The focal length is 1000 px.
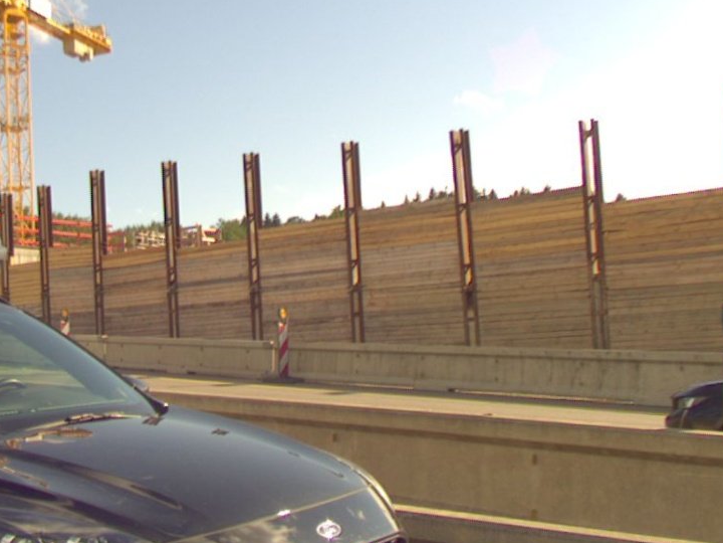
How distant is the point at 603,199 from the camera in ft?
82.5

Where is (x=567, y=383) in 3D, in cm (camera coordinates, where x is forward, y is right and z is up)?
(1716, 316, -176)

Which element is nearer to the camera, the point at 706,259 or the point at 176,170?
the point at 706,259

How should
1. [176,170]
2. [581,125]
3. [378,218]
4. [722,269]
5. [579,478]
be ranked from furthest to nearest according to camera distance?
[176,170], [378,218], [581,125], [722,269], [579,478]

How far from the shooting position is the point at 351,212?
28009mm

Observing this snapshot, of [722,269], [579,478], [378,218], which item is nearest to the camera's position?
[579,478]

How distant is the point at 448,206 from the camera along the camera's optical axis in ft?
87.6

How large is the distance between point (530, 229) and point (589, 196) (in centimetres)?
150

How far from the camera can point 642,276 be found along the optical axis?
2460cm

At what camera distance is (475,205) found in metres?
26.4

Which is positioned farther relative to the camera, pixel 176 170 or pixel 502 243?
pixel 176 170

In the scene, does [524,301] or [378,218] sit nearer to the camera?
[524,301]

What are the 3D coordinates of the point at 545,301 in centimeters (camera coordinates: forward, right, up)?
(2551, 418, -69)

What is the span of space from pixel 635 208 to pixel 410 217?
5.36m

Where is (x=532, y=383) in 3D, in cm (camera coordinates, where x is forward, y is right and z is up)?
(1753, 269, -179)

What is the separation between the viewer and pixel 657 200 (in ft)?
80.4

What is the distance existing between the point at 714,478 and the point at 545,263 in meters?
19.8

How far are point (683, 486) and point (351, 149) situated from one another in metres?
22.7

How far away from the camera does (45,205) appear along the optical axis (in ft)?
109

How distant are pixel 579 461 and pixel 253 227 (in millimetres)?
23641

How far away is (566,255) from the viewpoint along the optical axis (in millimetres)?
25342

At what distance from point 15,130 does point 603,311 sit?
195ft

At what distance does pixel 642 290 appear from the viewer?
968 inches
